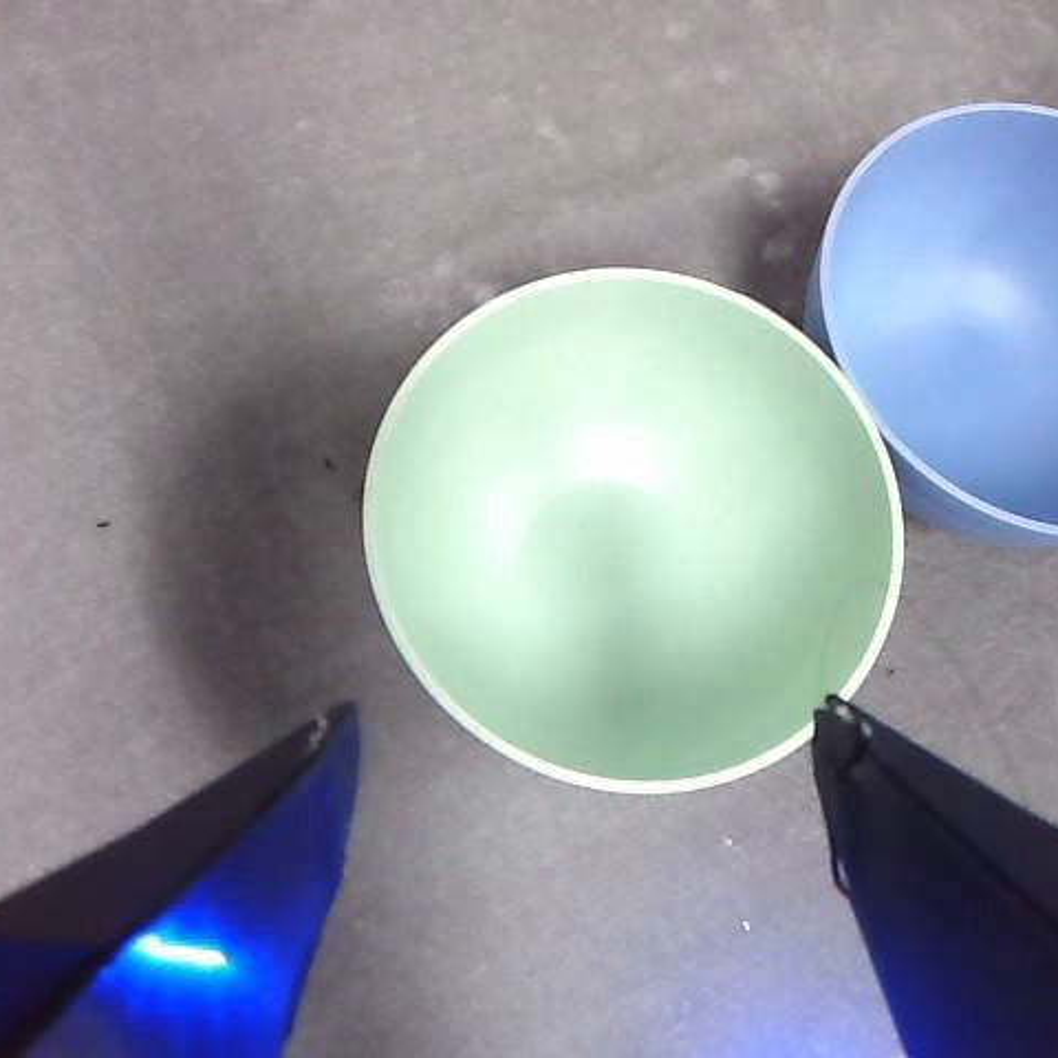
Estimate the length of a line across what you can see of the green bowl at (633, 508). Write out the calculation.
True size: about 15.0 cm
Edges: (450, 713), (815, 348)
Size in the image = sqrt((815 - 450)^2 + (713 - 348)^2) = 516 px
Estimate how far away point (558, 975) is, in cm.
30.1
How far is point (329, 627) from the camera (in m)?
0.332
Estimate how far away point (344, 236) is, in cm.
37.4
